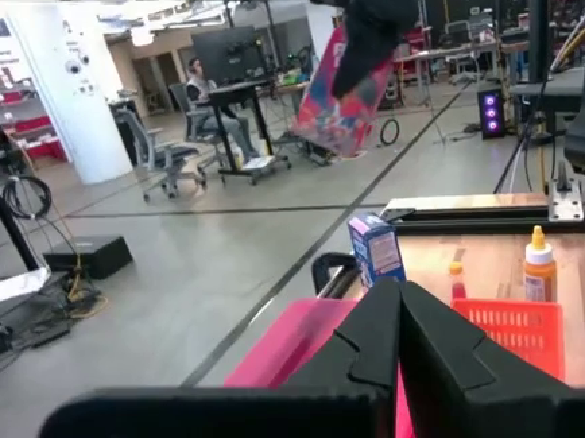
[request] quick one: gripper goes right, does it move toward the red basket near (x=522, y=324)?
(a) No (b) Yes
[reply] b
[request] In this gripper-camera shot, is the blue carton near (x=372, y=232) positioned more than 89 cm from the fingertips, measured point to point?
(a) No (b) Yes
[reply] a
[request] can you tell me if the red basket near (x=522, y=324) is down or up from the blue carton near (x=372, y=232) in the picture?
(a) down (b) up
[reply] a
